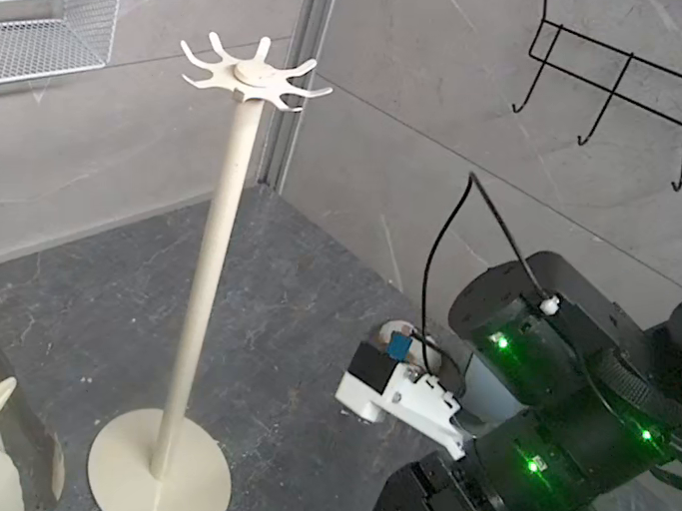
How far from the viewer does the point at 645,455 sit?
0.419 meters

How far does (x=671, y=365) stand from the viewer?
416 mm

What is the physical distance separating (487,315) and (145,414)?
1.335 feet

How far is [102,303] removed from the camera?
797 mm

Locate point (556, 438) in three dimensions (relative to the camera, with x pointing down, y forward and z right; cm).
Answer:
(9.1, 43.3, 10.6)

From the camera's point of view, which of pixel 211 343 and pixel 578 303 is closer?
pixel 578 303

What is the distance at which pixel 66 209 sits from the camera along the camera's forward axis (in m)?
0.865

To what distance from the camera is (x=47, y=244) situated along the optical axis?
0.841m

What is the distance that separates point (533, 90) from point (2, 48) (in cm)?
61.0

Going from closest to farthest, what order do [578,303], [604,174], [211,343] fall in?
[578,303], [211,343], [604,174]

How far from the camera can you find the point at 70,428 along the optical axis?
647 millimetres

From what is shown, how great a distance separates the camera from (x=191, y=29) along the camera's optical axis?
876 mm

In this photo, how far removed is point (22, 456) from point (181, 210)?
622mm

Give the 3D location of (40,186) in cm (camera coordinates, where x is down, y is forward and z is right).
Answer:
(-8.4, 81.5, -39.3)

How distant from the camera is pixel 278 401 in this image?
777 mm

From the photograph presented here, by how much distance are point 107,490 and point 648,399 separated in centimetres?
43.8

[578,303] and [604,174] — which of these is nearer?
[578,303]

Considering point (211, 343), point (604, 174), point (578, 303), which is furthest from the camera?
point (604, 174)

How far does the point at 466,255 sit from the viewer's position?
100.4cm

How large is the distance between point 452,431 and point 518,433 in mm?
49

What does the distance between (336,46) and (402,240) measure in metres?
0.285

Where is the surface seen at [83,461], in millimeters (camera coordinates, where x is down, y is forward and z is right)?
(191, 629, -250)
